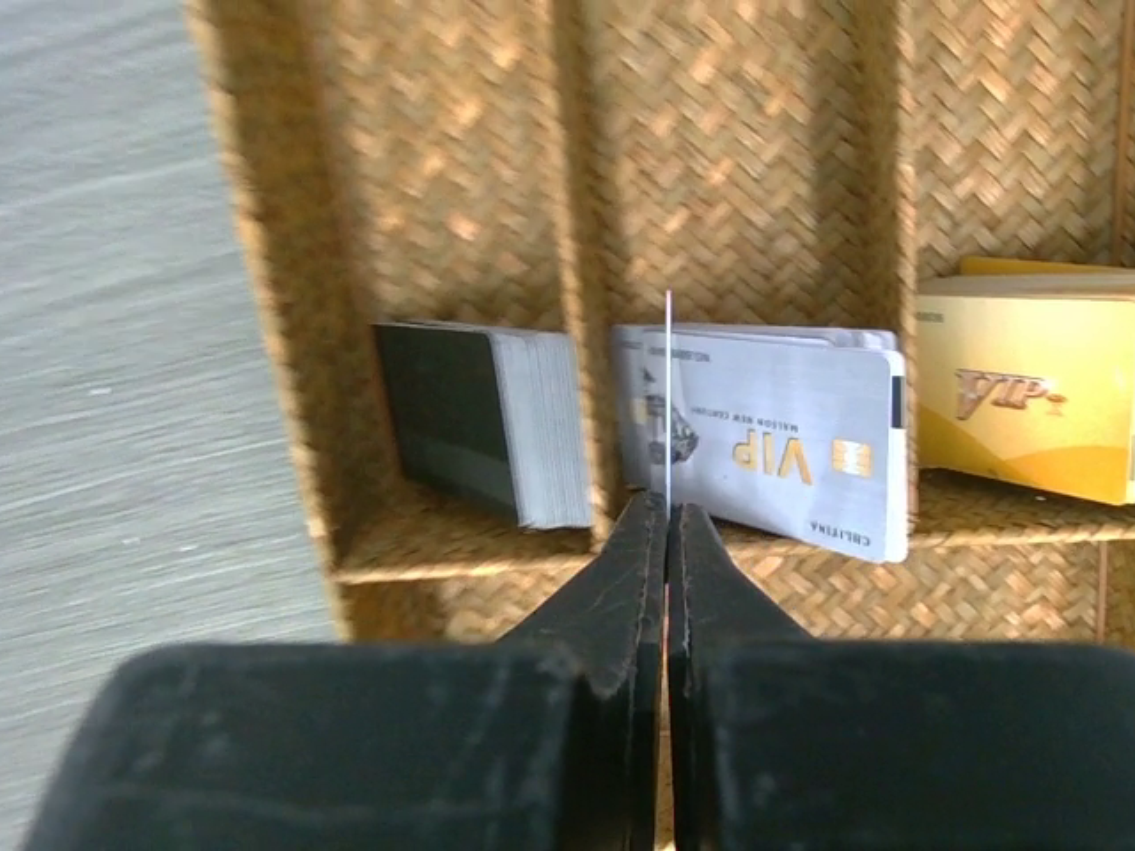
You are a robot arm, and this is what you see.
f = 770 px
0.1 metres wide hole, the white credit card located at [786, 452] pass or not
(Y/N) Y
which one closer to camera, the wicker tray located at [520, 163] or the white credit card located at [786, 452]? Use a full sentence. Between the wicker tray located at [520, 163] and the white credit card located at [786, 452], the one more in the foreground is the white credit card.
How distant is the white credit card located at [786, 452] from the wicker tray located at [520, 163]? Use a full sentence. The straight-line distance between the wicker tray located at [520, 163] and the white credit card located at [786, 452] is 12.8 centimetres.
